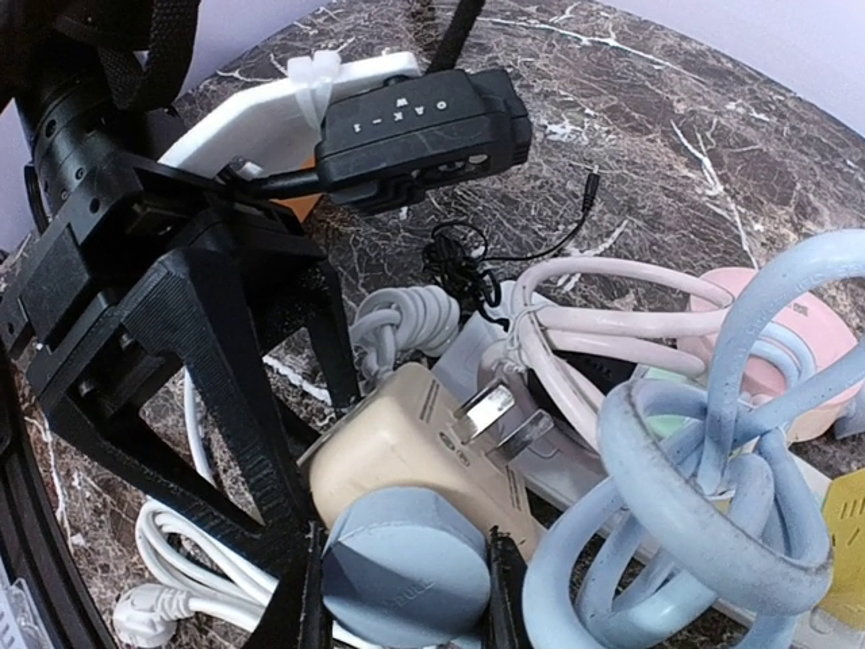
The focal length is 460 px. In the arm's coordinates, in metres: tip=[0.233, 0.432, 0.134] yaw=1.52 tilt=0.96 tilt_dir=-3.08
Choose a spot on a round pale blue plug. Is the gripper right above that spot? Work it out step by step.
Round pale blue plug: at (407, 568)
Spot straight below the gripper: (421, 560)
Offset right in the image ≈ -0.001 m
Offset up in the image ≈ -0.001 m
Image right, in the arm's axes = (cos(yaw), sin(yaw)) = (cos(1.52), sin(1.52)) = (0.051, 0.999)
Image up, in the arm's axes = (-sin(yaw), cos(yaw)) = (-0.999, 0.051)
Move = offset right · image right + offset up · image up = -0.001 · (0.051, 0.999) + (-0.001) · (-0.999, 0.051) = (0.001, -0.001) m
New position = tip + move = (0.233, 0.432) + (0.001, -0.001) = (0.234, 0.431) m
Distance to move = √(0.001² + (-0.001)²) = 0.001 m
Lined up (within 0.02 m)? 0.001 < 0.02, so yes
